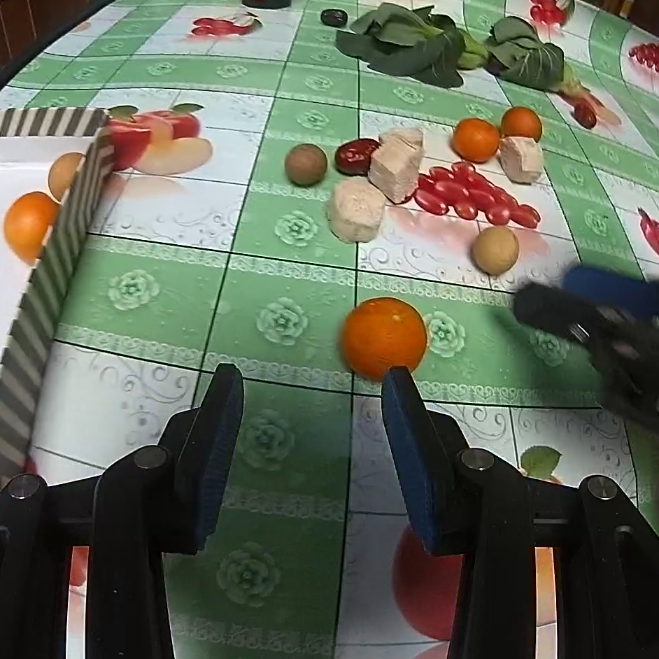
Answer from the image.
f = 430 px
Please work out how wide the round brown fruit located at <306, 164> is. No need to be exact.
Somewhere near 2 centimeters.
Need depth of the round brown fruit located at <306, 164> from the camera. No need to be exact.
That's 22 centimeters.
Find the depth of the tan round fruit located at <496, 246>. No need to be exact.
The depth is 19 centimeters.
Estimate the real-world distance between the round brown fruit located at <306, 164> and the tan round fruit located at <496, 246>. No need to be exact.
Looks like 10 centimeters.
